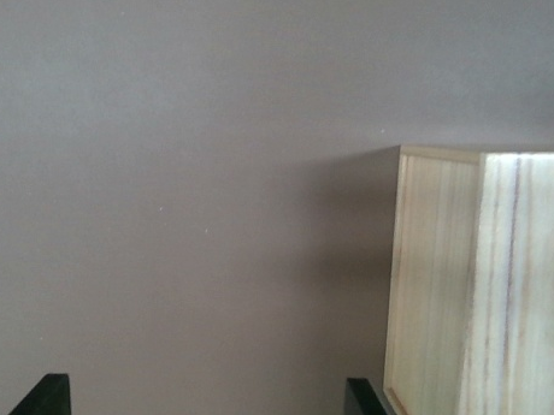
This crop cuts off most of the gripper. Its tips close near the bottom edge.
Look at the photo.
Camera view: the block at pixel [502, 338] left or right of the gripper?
right

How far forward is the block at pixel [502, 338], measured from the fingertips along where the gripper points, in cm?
25.3

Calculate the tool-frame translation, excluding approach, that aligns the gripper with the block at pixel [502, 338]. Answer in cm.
25.1 to the right; 6.0 down

